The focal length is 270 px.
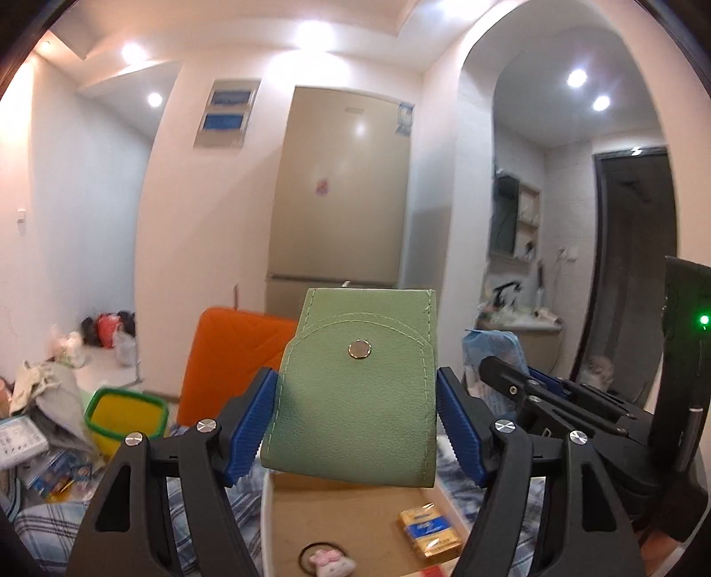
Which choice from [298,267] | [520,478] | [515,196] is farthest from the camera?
[515,196]

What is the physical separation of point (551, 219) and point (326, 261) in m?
1.932

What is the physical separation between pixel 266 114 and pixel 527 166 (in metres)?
1.984

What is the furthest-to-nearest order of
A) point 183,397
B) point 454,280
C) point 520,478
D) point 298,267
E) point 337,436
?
point 454,280, point 298,267, point 183,397, point 337,436, point 520,478

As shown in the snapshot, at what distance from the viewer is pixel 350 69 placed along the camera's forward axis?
131.8 cm

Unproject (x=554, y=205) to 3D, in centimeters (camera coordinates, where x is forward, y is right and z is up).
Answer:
(170.4, 162.7, 77.4)

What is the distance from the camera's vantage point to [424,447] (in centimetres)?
9.0

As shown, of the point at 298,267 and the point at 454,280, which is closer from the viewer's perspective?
the point at 298,267

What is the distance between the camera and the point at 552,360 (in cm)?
151.2

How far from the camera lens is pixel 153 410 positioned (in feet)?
1.042

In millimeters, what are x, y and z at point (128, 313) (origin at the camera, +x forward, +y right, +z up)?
(2134, -2397, -147)

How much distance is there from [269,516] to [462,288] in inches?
48.25

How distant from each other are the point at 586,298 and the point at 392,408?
2.081 meters

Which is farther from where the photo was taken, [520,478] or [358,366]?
[358,366]

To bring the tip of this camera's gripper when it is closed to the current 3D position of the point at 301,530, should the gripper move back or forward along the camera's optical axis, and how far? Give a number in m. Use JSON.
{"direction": "forward", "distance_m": 0.120}

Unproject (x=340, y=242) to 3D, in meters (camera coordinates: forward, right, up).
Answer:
(1.014, -0.057, 0.215)

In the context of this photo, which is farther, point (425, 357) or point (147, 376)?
point (147, 376)

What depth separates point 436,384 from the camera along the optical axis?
0.106m

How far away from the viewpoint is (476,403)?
0.086m

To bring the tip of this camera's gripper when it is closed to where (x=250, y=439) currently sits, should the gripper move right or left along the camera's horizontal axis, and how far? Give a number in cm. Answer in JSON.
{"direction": "left", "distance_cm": 3.5}

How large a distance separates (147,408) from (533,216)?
7.874 feet

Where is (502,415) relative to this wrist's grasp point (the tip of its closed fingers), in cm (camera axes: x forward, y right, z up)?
(1.8, 9.7, -4.1)

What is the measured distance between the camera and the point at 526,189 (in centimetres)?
169.7

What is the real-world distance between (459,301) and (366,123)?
3.012 ft

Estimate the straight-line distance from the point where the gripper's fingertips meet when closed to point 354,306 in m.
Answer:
0.031

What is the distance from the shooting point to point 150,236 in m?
1.259

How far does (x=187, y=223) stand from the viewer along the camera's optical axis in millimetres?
1309
